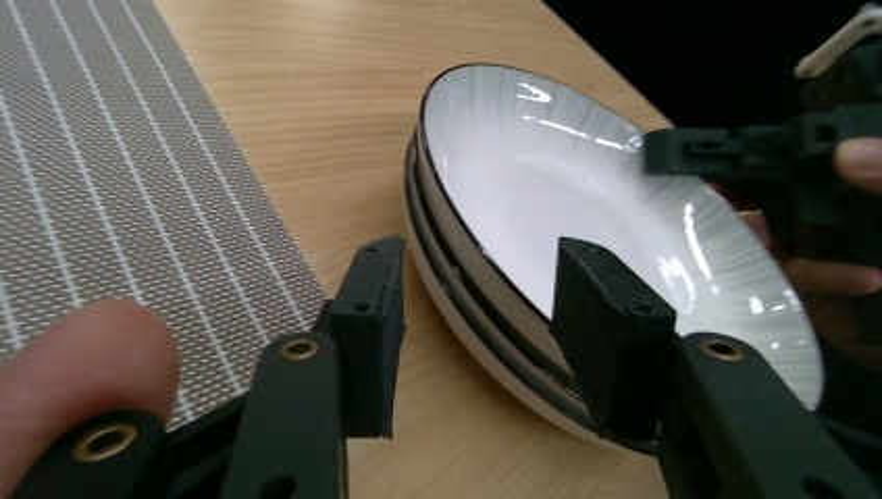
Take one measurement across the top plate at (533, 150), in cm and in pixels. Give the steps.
Physical size: about 18.6 cm
Edges: (429, 92), (817, 403)
Apparent size = sqrt((817 - 429)^2 + (403 - 92)^2) = 497 px
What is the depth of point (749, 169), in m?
0.223
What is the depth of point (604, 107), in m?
0.245
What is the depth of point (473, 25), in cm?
38.7
